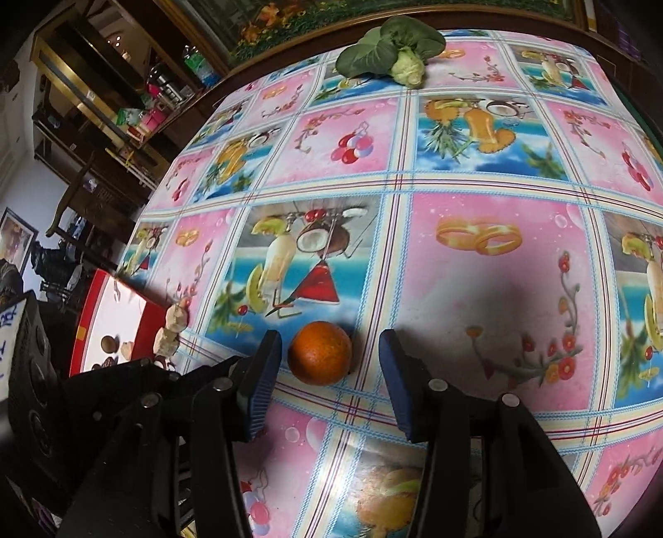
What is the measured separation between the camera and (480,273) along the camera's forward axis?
0.12 meters

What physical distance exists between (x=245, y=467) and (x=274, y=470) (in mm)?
24

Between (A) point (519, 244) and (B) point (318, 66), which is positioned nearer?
(A) point (519, 244)

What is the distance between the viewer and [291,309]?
0.531 feet

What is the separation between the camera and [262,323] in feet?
0.55

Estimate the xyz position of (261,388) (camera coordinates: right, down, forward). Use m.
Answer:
(-0.024, 0.041, 0.081)

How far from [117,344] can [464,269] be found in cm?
37.8

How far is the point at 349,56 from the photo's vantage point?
234 millimetres

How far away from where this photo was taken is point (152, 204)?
36.1 cm

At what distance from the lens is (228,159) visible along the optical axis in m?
0.30

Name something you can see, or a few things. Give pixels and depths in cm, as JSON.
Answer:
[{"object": "patterned tablecloth", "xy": [477, 289], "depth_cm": 11.8}, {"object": "round orange", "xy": [320, 351], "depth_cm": 11.3}]

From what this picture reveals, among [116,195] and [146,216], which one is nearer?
[146,216]

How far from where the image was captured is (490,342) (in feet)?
0.34

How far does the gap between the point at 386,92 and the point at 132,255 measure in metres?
0.43

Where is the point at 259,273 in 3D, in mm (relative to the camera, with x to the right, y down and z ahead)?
(-52, 0, 187)

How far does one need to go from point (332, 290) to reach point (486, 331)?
92 mm

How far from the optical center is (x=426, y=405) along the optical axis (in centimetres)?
7.0

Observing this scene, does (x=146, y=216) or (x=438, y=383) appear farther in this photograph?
(x=146, y=216)
